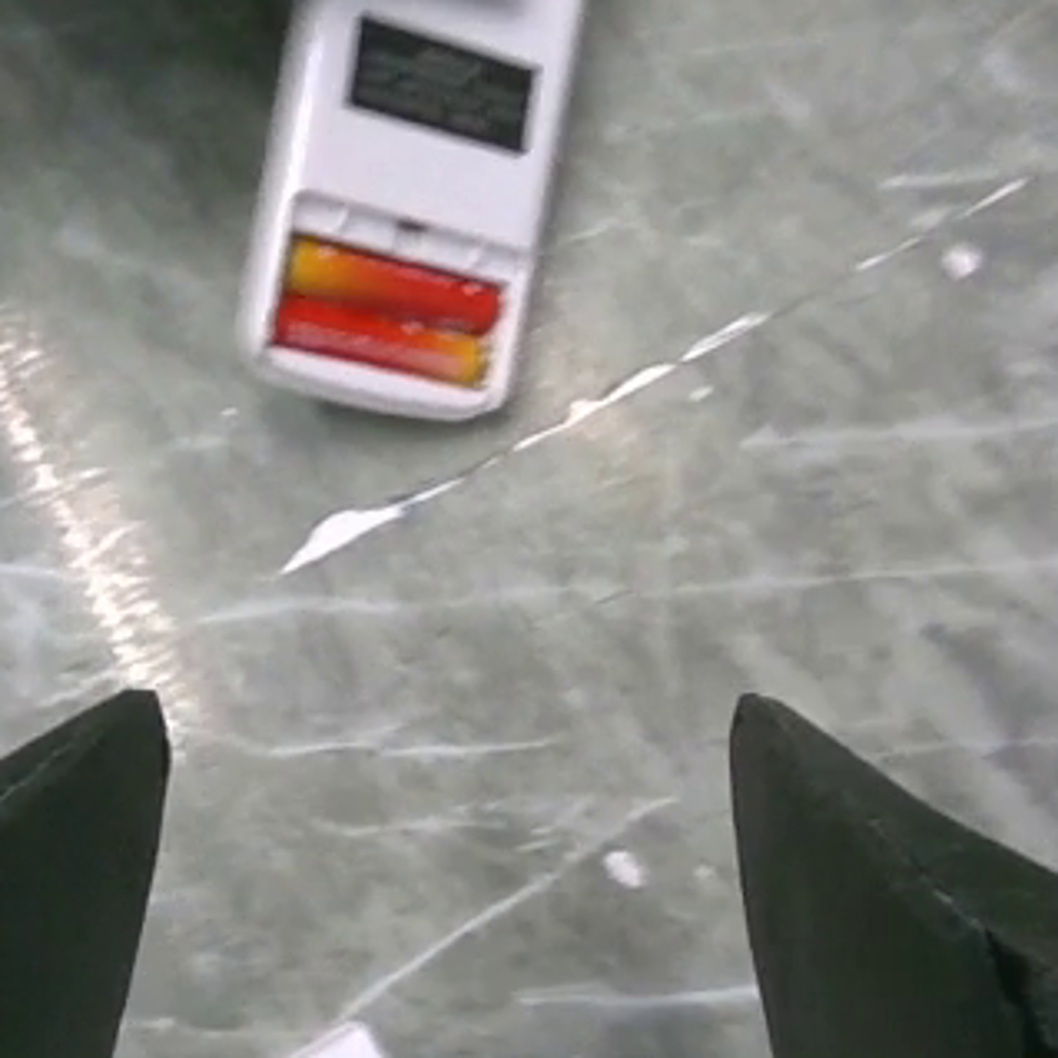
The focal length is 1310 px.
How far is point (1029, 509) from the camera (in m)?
0.262
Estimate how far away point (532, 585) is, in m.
0.264
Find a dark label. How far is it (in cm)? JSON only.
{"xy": [416, 77], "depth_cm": 23.9}
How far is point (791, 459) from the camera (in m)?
0.265
